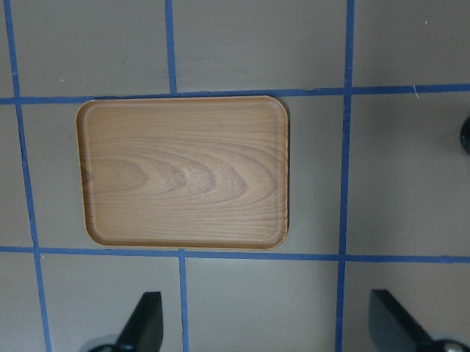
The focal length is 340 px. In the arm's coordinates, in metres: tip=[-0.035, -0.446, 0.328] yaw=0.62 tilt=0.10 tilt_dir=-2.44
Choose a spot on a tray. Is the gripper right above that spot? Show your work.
Tray: pixel (183, 172)
Where the gripper would land: (270, 188)
Error right in the picture ≈ -0.128 m
Error up in the picture ≈ 0.025 m
Picture right, in the arm's axes = (cos(yaw), sin(yaw)) = (cos(0.62), sin(0.62)) = (0.814, 0.581)
Picture up, in the arm's axes = (-sin(yaw), cos(yaw)) = (-0.581, 0.814)
Move = error right × picture right + error up × picture up = -0.128 × (0.814, 0.581) + 0.025 × (-0.581, 0.814) = (-0.119, -0.054) m
Target = tip + move = (-0.035, -0.446) + (-0.119, -0.054) = (-0.154, -0.500) m
Length of the move = √((-0.119)² + (-0.054)²) = 0.131 m
Lined up (within 0.02 m)? 0.131 ≥ 0.02, so no
